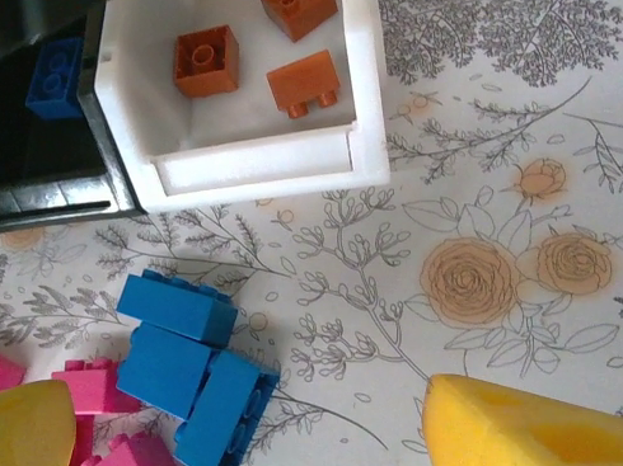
Vertical direction in the photo, the pink brick at pixel [139, 461] to the big blue brick at pixel [197, 312]: up.
Answer: to be horizontally centred in the photo, the pink brick at pixel [139, 461] moves right.
Horizontally, the big blue brick at pixel [197, 312] falls on this side of the gripper in the photo: left
